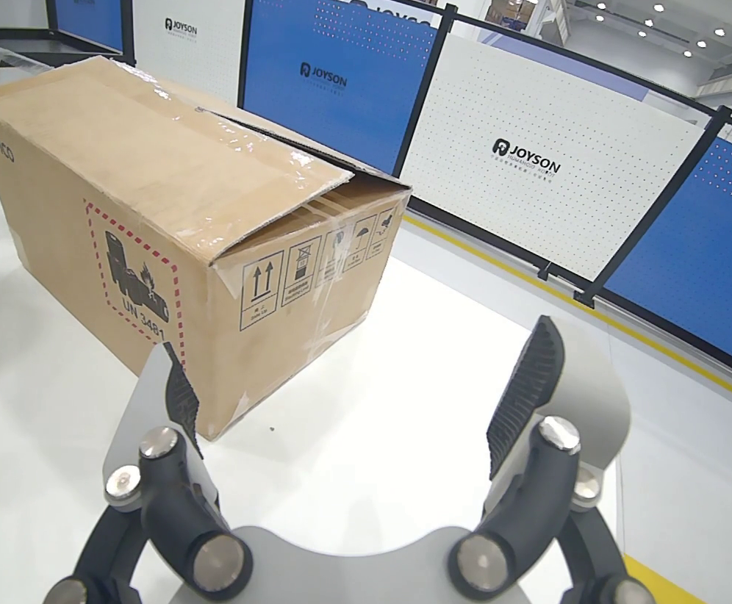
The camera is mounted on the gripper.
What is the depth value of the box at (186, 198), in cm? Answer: 20.1 cm, roughly.
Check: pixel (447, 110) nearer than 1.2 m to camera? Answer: No.
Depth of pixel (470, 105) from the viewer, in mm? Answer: 2173 mm.
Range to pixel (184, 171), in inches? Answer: It's 8.6 in away.
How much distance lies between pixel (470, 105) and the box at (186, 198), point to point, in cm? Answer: Around 239.4 cm.
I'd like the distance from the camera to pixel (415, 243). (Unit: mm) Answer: I'd say 2179 mm.
